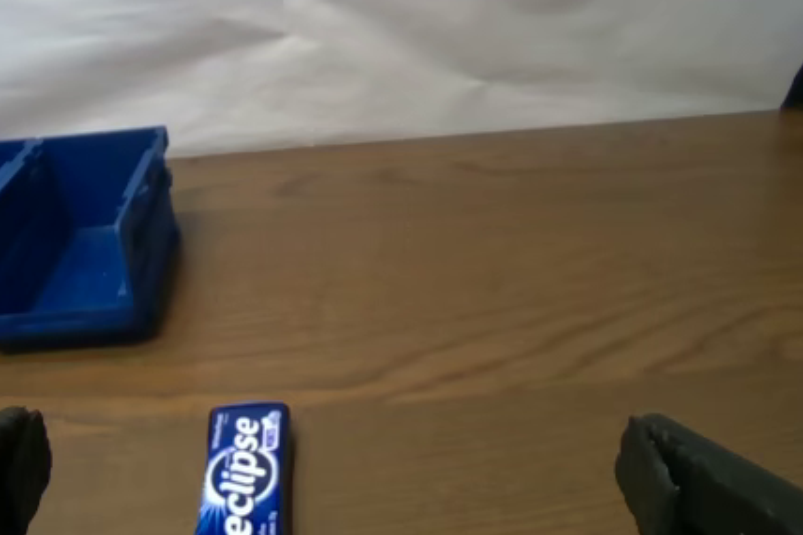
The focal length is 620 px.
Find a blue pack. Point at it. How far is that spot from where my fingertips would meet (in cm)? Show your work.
Where the fingertips would meet: at (341, 414), depth: about 9.9 cm
Blue pack: at (250, 457), depth: about 26.1 cm
Ahead = object depth - fingertip depth = 26.1 - 9.9 = 16.2 cm
Right of the fingertips: about -3.8 cm
Down from the fingertips: about 6.8 cm
Total distance = sqrt(ahead^2 + right^2 + down^2) = sqrt(16.2^2 + (-3.8)^2 + 6.8^2) = 18.0 cm
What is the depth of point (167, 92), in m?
0.577
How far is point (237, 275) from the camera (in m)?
0.437
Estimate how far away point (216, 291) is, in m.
0.420
